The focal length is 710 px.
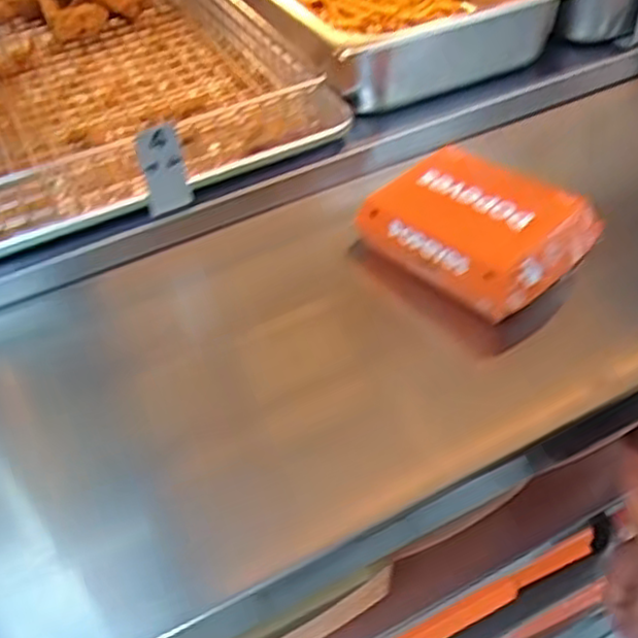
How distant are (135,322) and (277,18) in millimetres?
417

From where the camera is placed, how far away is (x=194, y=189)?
66.9cm

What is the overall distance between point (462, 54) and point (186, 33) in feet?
1.22

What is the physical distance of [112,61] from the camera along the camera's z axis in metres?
0.87

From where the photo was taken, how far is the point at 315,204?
0.74 meters

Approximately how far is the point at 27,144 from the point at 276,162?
0.892 ft

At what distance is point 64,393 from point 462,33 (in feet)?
1.74

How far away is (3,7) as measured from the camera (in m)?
0.95

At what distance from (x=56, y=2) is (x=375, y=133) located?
0.48m

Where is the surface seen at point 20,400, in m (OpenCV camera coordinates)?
(-0.272, 0.074, 0.639)

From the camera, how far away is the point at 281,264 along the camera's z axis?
682mm

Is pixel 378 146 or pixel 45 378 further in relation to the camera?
pixel 378 146

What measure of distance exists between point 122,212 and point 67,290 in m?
0.09

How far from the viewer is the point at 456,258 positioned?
59.0cm

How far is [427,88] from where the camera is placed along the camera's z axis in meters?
0.76

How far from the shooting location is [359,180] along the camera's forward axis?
0.76m

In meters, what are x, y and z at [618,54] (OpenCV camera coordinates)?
(0.361, -0.320, 0.863)

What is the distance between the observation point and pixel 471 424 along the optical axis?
1076 millimetres

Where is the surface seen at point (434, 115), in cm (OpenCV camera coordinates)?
(12.6, -22.1, 77.4)

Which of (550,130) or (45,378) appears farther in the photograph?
(550,130)

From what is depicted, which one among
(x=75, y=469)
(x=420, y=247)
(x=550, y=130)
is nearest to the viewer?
(x=420, y=247)

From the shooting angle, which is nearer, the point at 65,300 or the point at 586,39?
the point at 65,300

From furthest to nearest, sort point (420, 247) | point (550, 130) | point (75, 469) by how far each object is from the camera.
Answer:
1. point (550, 130)
2. point (75, 469)
3. point (420, 247)
